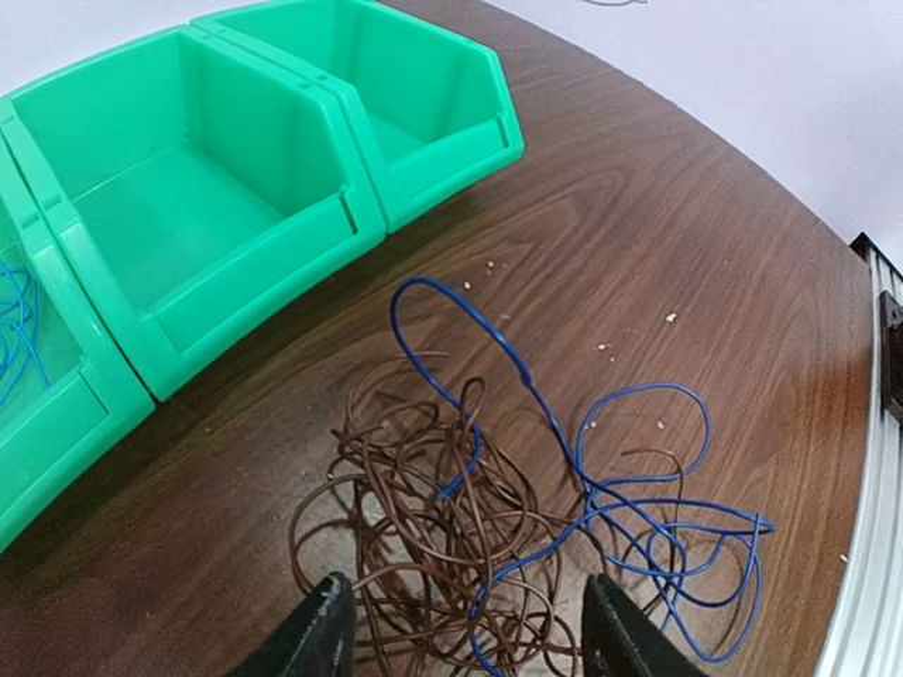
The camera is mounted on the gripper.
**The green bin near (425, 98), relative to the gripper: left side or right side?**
left

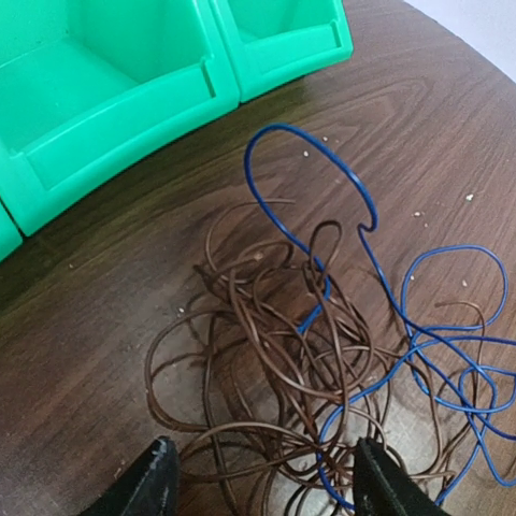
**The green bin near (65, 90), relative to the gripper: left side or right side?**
left

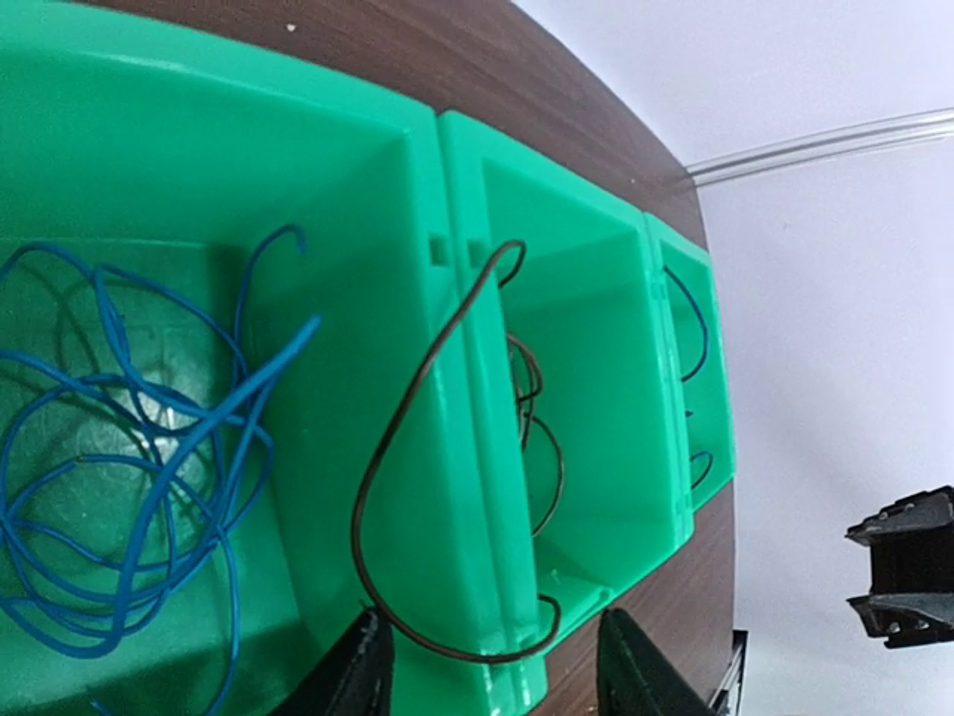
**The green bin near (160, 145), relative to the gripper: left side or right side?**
left

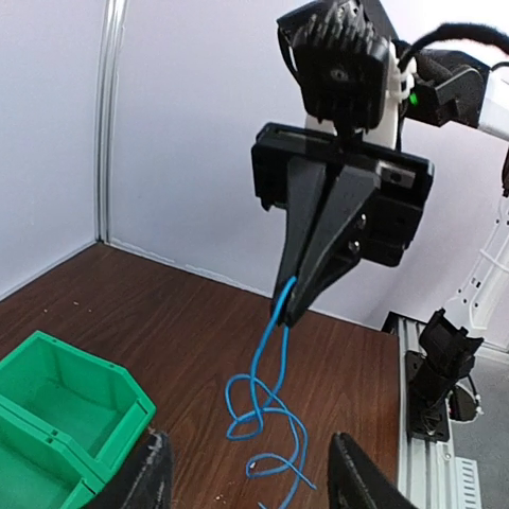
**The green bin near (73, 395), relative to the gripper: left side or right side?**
left

